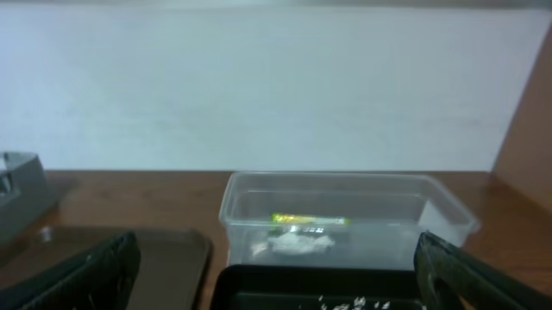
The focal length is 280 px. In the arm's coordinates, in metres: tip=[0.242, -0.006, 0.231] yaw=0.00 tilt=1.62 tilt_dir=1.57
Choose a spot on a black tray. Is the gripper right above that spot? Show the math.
Black tray: at (267, 288)
Spot straight below the gripper: below the image
Offset right in the image ≈ -0.015 m
Offset up in the image ≈ 0.195 m
Image right, in the arm's axes = (cos(yaw), sin(yaw)) = (cos(0.00), sin(0.00)) = (1.000, 0.000)
Image up, in the arm's axes = (-sin(yaw), cos(yaw)) = (0.000, 1.000)
Move = offset right * image right + offset up * image up = -0.015 * (1.000, 0.000) + 0.195 * (0.000, 1.000) = (-0.015, 0.195) m
New position = tip + move = (0.242, -0.006) + (-0.015, 0.195) = (0.227, 0.189) m
Length of the move = sqrt((-0.015)^2 + 0.195^2) = 0.196 m
Lined up (within 0.02 m)? 0.196 >= 0.02, so no
